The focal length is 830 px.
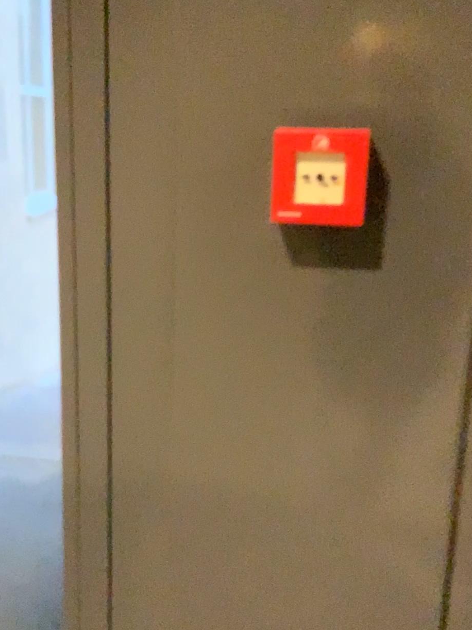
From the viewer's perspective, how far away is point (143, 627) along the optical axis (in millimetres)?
980

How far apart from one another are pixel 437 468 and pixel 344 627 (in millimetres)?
218

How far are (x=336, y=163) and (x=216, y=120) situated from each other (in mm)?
133

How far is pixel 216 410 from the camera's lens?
901 millimetres

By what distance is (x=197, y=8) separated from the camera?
808 millimetres

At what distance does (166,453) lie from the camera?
924mm

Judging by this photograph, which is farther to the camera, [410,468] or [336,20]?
[410,468]

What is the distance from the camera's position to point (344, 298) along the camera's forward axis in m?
0.85

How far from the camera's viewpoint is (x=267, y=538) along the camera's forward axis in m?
0.92

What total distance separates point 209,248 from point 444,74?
0.28 m

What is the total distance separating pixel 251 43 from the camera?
2.65ft

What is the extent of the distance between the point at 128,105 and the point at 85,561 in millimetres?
527

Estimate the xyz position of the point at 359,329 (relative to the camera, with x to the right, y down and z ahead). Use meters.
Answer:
(0.13, 0.02, 0.86)

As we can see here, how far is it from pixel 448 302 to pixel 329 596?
1.17 feet

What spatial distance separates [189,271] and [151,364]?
11cm

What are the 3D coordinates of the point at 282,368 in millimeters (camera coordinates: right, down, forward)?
(49, 56, 878)

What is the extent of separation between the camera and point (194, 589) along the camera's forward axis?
3.13 feet

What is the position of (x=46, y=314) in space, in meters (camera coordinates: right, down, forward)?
(-0.77, 0.00, 3.36)

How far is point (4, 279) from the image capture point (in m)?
3.37
